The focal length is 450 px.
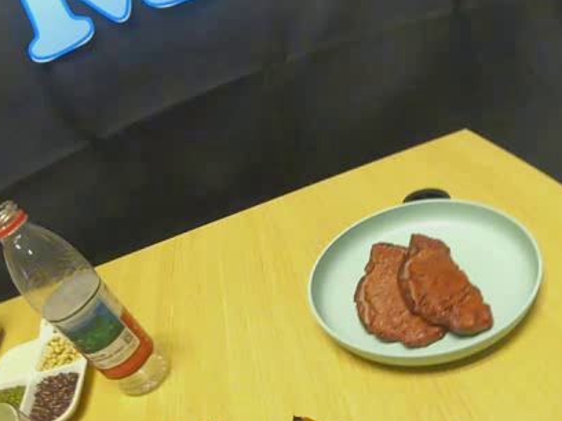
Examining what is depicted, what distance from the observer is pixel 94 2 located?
1.984 feet

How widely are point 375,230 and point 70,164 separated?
539 millimetres

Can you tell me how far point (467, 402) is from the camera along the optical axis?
10.61 inches

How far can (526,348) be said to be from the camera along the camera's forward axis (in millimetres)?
288

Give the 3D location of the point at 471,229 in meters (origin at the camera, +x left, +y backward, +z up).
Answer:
(-0.191, -0.412, -0.019)

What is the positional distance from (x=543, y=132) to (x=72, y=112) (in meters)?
0.909

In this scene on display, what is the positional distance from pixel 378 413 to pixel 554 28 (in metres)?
0.878

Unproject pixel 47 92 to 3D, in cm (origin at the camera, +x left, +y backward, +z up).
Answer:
(39.0, -65.0, 23.3)

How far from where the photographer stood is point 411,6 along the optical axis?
676 mm

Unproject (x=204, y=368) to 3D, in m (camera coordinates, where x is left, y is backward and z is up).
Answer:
(0.072, -0.394, -0.171)

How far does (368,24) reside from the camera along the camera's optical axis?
0.682 metres

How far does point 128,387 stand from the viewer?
1.230 ft

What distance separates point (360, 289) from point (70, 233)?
59.2 centimetres

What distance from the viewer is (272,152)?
755 millimetres

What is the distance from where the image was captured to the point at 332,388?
0.325 meters

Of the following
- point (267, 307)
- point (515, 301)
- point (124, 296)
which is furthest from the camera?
point (124, 296)

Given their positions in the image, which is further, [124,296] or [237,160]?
[237,160]

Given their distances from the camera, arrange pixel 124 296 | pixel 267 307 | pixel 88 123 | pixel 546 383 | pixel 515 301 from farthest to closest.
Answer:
pixel 88 123, pixel 124 296, pixel 267 307, pixel 515 301, pixel 546 383

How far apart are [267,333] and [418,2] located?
2.175 ft

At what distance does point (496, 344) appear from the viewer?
0.304m

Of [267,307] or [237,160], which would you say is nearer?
[267,307]

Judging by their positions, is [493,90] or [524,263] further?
[493,90]

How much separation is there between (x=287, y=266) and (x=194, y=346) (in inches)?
5.78
